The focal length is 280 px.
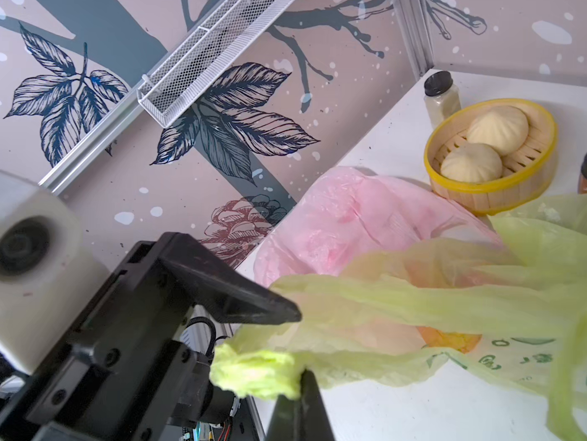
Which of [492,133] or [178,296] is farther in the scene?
[492,133]

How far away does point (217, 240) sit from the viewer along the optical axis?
0.711 m

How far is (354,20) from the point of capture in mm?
614

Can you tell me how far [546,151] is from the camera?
35.3 cm

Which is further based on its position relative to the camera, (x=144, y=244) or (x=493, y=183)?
(x=493, y=183)

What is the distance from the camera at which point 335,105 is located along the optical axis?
683 millimetres

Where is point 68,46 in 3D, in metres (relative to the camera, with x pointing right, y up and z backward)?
(-0.351, 0.252, -0.446)

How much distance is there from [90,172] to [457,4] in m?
0.778

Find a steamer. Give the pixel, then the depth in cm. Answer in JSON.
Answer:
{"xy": [493, 188], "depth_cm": 37.2}

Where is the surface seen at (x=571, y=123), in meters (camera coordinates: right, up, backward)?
(0.415, 0.135, -0.418)

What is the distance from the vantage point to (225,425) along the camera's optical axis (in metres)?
0.461

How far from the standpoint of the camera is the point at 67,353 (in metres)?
0.133

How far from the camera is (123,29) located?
464 mm

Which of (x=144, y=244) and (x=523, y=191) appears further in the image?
(x=523, y=191)

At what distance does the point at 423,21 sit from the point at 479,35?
0.134 m

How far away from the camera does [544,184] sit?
0.382 meters

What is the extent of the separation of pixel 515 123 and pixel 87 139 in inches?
26.75

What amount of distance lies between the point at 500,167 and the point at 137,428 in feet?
1.545
